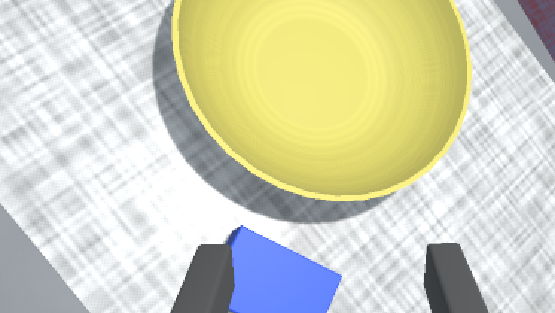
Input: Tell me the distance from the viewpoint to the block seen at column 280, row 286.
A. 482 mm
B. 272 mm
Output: B
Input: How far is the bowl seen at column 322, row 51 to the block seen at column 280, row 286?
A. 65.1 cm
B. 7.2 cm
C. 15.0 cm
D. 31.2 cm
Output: C
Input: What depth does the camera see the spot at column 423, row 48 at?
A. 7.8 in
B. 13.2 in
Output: B
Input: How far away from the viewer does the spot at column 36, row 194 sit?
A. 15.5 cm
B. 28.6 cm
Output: B
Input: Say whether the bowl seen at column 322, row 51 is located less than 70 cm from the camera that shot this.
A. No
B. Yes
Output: B
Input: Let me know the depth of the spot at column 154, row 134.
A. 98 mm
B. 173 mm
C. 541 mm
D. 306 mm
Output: D
